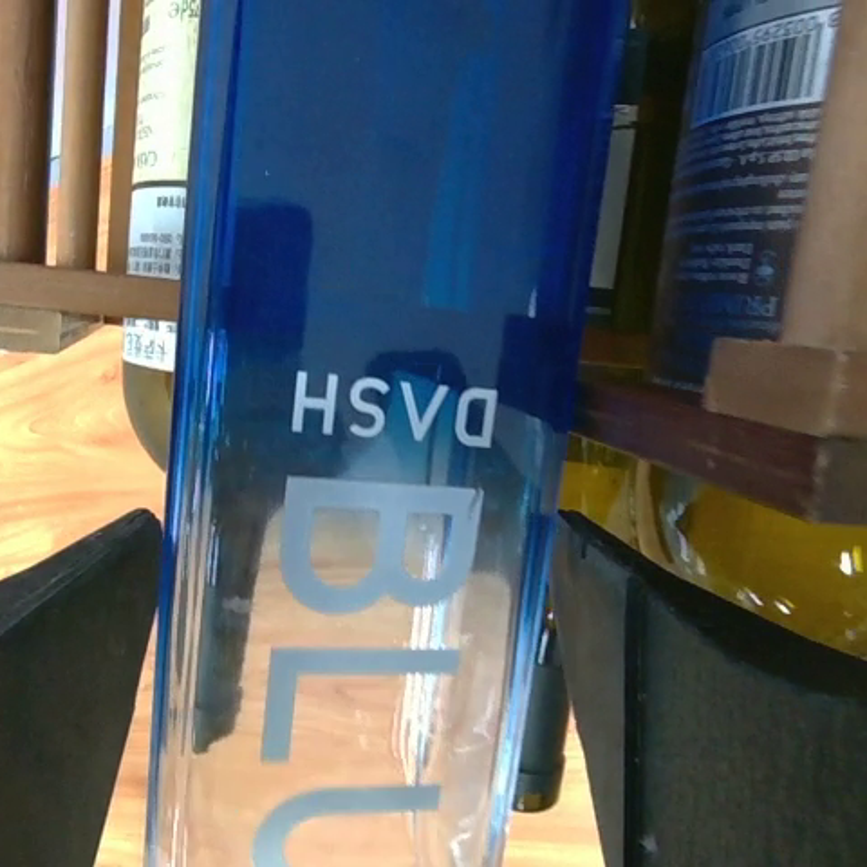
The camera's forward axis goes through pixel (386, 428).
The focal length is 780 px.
Operator: Find the displacement vector from the gripper fingertips to the label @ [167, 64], in centimeters, with components along the camera axes, x right, y down, z forward.
Robot: (-4.8, -10.9, 4.1)
Operator: Suppose the fingertips of the gripper sit at the origin. Along the camera axes, x right, y down, z forward, where is the bottle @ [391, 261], in centimeters?
Robot: (0.7, -4.3, -4.1)
